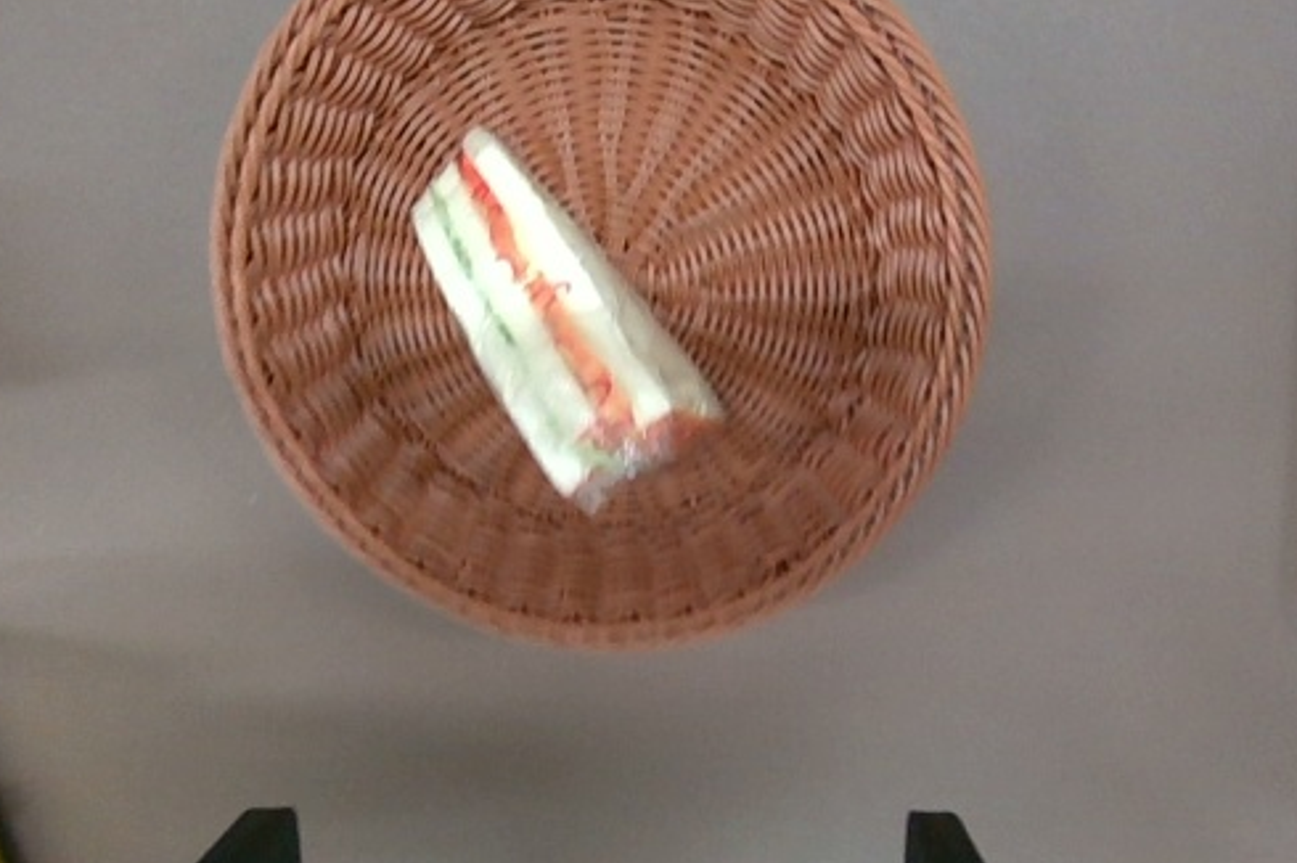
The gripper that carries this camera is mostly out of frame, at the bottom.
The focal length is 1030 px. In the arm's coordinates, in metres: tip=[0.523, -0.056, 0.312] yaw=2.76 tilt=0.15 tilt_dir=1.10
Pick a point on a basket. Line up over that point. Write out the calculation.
Basket: pixel (689, 64)
Going straight down, the gripper lands at: (663, 397)
Error right in the picture: about 0.012 m
Error up in the picture: about 0.135 m
Picture right, in the arm's axes = (cos(yaw), sin(yaw)) = (cos(2.76), sin(2.76)) = (-0.928, 0.372)
Picture up, in the arm's axes = (-sin(yaw), cos(yaw)) = (-0.372, -0.928)
Move = error right * picture right + error up * picture up = 0.012 * (-0.928, 0.372) + 0.135 * (-0.372, -0.928) = (-0.061, -0.121) m
Target = tip + move = (0.523, -0.056) + (-0.061, -0.121) = (0.462, -0.177) m
Length of the move = sqrt((-0.061)^2 + (-0.121)^2) = 0.136 m
Lined up to begin with (within 0.02 m)? 0.136 >= 0.02, so no
